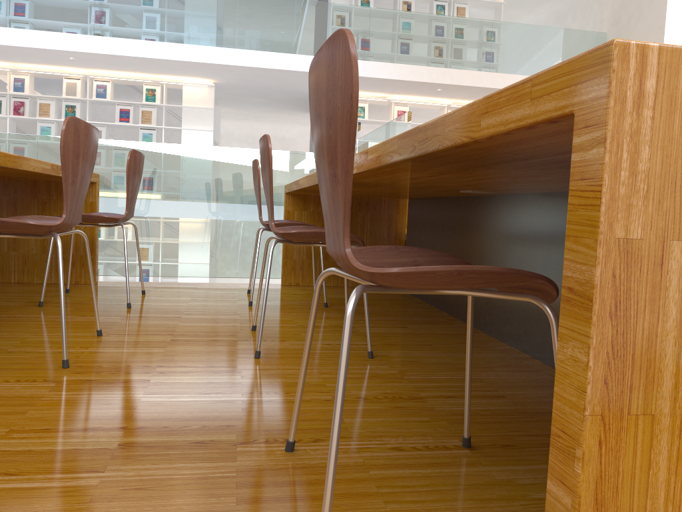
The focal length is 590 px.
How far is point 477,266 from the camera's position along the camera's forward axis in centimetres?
75

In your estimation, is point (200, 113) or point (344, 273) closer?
point (344, 273)

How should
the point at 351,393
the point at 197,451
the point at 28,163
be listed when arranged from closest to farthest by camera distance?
the point at 197,451, the point at 351,393, the point at 28,163

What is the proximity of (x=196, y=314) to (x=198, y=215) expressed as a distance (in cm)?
110

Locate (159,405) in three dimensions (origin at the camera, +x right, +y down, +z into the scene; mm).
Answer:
(-418, 344, 1359)

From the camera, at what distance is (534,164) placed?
98 centimetres

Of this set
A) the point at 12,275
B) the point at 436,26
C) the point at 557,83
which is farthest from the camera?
the point at 436,26

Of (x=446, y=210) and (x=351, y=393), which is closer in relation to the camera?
(x=351, y=393)

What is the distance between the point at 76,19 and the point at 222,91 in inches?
101

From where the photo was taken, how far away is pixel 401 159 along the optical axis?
3.38ft

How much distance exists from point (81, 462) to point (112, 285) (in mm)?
2339

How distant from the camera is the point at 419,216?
130 inches

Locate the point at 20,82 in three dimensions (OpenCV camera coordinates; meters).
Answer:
(-4.63, -2.51, 8.55)

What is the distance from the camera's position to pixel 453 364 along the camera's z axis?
6.12ft

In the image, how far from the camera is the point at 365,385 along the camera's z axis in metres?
1.59

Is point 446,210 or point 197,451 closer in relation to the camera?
point 197,451

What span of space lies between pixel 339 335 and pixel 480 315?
0.62m

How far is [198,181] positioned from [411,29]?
5.93 meters

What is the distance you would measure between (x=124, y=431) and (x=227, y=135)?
492 inches

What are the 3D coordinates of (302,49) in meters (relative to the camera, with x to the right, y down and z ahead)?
(-0.54, -2.84, 8.13)

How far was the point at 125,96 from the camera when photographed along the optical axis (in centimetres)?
1085

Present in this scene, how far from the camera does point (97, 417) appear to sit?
1267mm

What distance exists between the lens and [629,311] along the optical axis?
1.55ft
